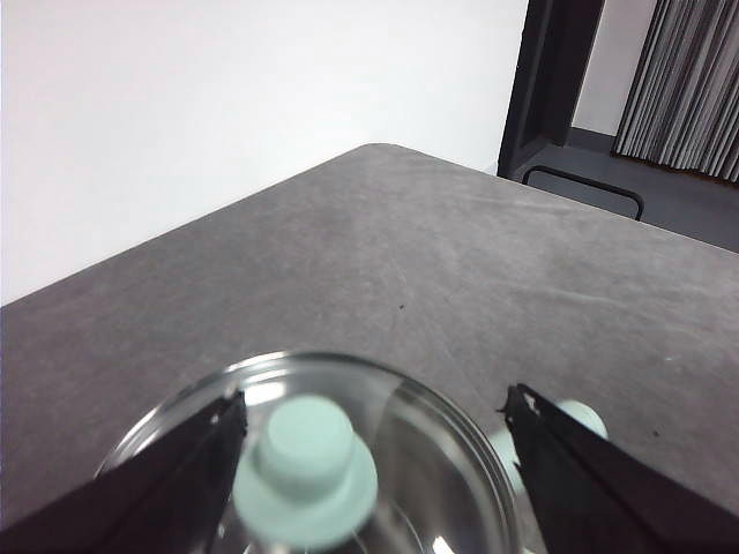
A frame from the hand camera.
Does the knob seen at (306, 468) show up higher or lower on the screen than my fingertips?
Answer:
Lower.
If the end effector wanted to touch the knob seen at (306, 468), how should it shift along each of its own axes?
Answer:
Left: 2.4 centimetres, down: 4.4 centimetres, forward: 3.0 centimetres.
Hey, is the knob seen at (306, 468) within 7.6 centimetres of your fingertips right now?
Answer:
Yes.
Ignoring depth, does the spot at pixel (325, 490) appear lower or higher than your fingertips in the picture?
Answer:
Lower.
